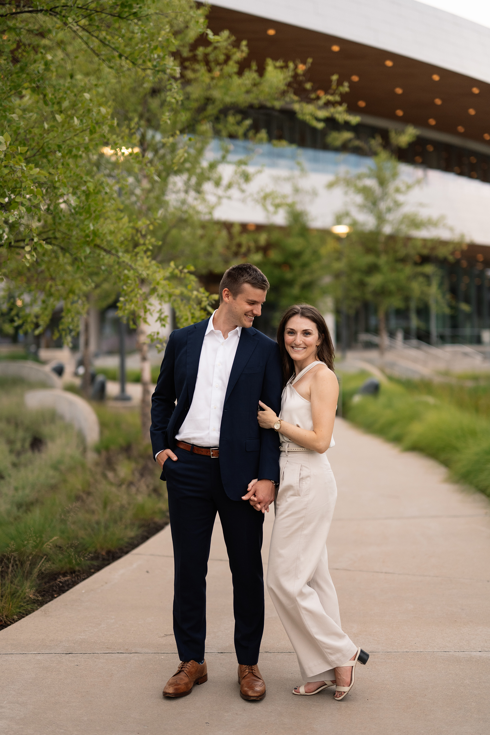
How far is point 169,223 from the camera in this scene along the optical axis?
9461mm

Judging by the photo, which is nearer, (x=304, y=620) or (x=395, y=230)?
(x=304, y=620)

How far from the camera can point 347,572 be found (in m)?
4.87

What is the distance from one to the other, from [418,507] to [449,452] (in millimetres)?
2163

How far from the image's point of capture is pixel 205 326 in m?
3.33

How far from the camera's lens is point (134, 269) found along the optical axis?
5051 mm

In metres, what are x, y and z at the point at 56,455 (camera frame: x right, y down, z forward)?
(-2.69, 1.26, 8.48)

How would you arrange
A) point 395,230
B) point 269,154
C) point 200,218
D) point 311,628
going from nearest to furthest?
point 311,628
point 200,218
point 395,230
point 269,154

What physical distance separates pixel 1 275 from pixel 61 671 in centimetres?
266

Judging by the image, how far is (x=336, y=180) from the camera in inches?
902

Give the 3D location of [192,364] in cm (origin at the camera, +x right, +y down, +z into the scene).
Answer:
(-29, -2, 321)

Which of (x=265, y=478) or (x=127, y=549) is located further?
(x=127, y=549)

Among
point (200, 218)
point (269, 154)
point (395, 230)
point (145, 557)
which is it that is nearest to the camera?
point (145, 557)

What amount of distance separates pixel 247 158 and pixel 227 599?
6.34m

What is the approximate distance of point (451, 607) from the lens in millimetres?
4082

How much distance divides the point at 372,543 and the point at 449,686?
2.53 m

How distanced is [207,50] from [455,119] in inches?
1130

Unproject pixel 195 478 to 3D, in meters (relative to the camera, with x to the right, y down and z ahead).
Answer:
(-0.26, 0.58, 3.13)

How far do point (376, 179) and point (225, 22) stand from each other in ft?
26.2

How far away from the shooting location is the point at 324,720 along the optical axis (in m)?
2.81

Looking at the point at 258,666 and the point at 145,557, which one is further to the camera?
the point at 145,557

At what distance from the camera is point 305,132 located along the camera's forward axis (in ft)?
96.4

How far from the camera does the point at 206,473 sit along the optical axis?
3.12m
